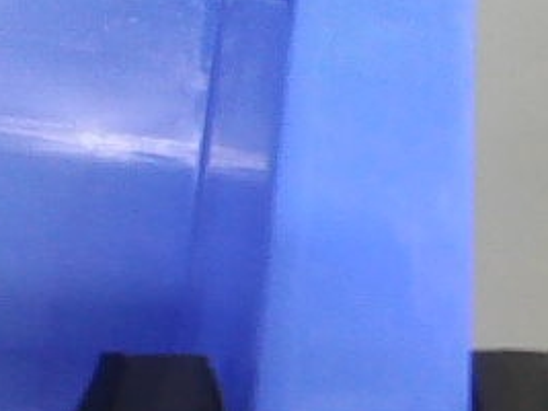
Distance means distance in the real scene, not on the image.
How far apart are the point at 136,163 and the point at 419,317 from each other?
205 millimetres

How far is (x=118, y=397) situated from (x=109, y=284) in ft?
0.60

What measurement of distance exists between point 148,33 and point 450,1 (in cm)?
20.7

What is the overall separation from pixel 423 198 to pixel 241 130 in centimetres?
12.0

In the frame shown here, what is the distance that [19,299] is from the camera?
0.27 m

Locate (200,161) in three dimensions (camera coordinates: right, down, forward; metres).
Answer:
(-0.022, -0.013, 0.299)

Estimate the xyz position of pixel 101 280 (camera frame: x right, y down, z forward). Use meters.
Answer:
(-0.048, 0.021, 0.284)

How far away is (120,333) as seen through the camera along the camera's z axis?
0.28 meters

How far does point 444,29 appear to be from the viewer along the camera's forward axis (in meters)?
0.11

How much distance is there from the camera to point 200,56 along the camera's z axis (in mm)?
315

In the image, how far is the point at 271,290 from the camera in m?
0.11

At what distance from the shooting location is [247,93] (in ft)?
0.74

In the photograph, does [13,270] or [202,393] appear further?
[13,270]

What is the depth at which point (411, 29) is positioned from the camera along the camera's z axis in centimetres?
10.9

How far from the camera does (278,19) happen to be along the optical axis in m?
0.12

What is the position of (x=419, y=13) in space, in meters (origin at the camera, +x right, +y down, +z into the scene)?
(0.016, -0.021, 0.111)

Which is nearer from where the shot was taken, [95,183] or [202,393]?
[202,393]

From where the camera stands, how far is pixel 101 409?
0.10m
